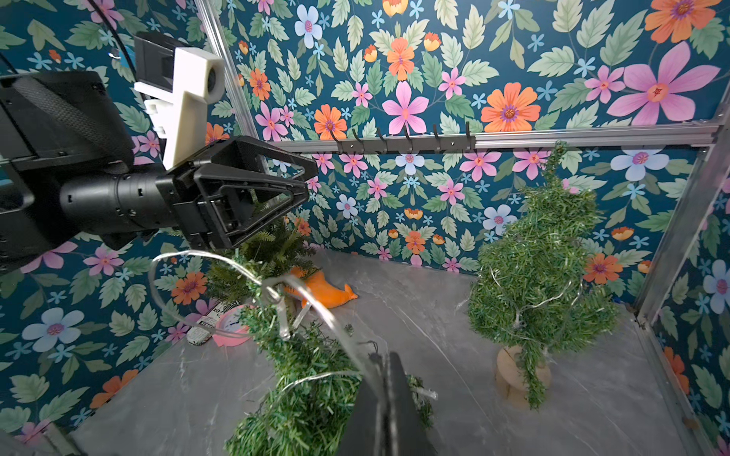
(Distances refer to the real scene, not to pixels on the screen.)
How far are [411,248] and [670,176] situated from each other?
61.4cm

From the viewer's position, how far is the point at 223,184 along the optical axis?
0.630 feet

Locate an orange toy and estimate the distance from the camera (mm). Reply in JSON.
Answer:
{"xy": [327, 291], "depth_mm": 763}

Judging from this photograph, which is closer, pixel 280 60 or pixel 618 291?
pixel 618 291

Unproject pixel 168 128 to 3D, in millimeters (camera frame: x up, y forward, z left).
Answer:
(66, 193, 158)

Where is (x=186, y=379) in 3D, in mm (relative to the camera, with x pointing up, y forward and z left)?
(-369, 643, 479)

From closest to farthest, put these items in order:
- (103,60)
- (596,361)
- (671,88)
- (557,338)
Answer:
(557,338), (671,88), (596,361), (103,60)

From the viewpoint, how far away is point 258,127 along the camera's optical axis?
924 millimetres

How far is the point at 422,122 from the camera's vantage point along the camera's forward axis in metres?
0.666

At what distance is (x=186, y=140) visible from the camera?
0.204m

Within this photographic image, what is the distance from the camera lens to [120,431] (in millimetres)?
559

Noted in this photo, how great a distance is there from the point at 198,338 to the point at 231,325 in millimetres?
91

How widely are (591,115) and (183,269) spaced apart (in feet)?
3.685

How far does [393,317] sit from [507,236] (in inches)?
17.32

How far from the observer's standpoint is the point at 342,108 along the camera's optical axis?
29.36 inches

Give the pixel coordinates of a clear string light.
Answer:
(237, 268)

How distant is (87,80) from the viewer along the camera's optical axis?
0.651 ft

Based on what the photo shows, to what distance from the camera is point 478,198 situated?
0.698 metres

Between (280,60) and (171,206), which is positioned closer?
(171,206)
